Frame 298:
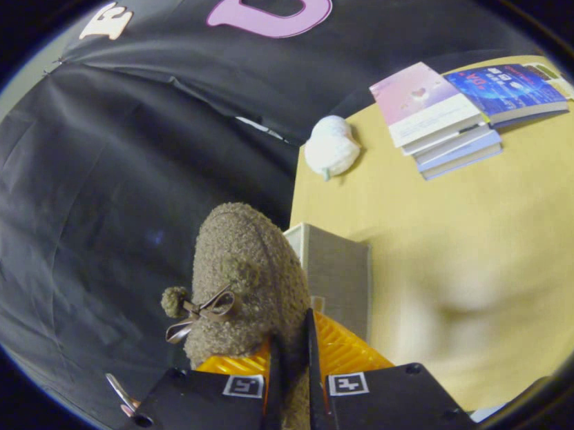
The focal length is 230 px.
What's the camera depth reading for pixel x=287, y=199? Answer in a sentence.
Its depth is about 83.6 cm.

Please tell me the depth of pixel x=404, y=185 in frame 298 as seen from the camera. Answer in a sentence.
Its depth is about 38.9 cm.

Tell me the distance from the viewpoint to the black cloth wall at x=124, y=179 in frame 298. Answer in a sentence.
The black cloth wall at x=124, y=179 in frame 298 sits about 50.3 cm away.

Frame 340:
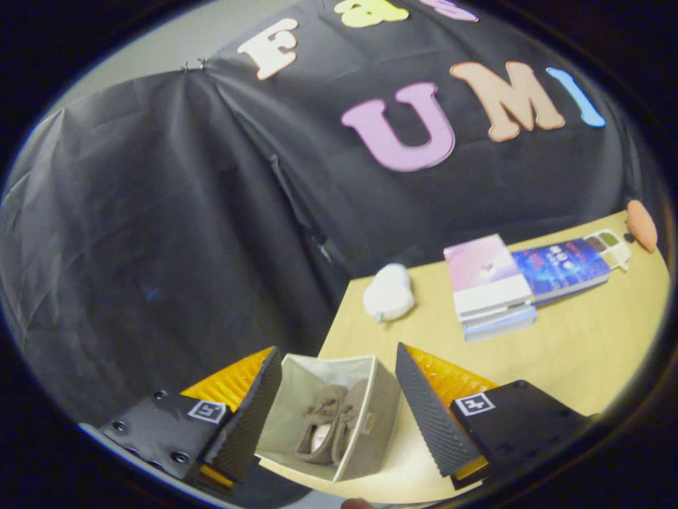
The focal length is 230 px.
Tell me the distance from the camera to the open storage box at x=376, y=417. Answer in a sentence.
It's roughly 25.4 cm from the lens.

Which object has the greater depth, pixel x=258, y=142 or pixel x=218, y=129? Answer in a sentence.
It's pixel x=258, y=142.

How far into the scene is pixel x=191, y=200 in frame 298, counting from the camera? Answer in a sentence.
Its depth is about 62.0 cm.

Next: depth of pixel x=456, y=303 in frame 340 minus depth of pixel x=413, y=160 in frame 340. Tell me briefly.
Looks like -21.3 cm.

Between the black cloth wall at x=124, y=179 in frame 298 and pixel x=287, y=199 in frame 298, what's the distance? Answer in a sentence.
I get 56.3 cm.

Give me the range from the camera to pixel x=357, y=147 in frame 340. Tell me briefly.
Maybe 63.9 cm.

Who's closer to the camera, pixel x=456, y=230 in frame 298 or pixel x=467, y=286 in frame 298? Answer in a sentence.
Pixel x=467, y=286 in frame 298 is nearer the lens.

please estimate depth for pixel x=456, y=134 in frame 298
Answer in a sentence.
That's 25.1 cm.

